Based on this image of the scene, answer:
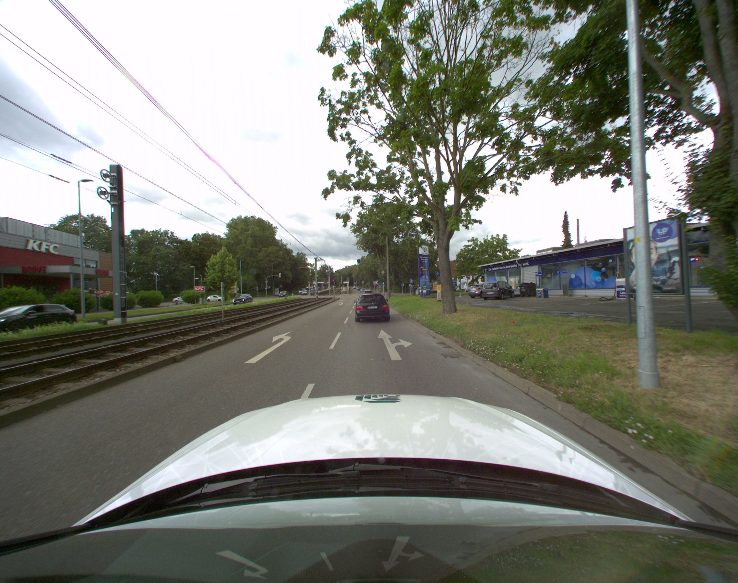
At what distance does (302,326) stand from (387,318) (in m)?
4.24

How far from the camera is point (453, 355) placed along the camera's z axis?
6550 mm

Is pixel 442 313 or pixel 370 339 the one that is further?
pixel 442 313

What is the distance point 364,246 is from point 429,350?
35.2 meters

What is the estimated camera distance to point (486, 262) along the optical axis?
43989 millimetres

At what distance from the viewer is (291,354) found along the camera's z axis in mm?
6942

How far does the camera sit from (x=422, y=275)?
40286 millimetres

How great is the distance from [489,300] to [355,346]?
19592mm

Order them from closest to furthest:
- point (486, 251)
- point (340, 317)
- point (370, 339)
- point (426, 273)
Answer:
1. point (370, 339)
2. point (340, 317)
3. point (426, 273)
4. point (486, 251)

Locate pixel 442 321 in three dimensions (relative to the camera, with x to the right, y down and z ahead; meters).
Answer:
(2.71, 1.22, 10.96)

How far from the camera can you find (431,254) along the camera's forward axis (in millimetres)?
43893

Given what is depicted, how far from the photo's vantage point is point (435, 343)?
810 cm

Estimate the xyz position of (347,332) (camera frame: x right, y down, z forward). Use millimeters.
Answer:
(-1030, 1617, 10512)

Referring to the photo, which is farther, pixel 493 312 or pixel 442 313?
pixel 442 313

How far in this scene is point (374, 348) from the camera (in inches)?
292

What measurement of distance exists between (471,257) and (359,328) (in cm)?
4225

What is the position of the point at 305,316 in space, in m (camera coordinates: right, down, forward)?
(-4.20, 1.59, 17.00)

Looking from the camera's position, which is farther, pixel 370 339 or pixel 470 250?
pixel 470 250

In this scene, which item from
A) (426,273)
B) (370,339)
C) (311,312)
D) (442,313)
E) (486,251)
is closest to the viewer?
(370,339)

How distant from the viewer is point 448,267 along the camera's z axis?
12847 millimetres

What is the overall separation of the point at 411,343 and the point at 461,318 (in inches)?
156

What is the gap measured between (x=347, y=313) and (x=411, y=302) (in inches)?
248

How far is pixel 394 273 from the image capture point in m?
48.1
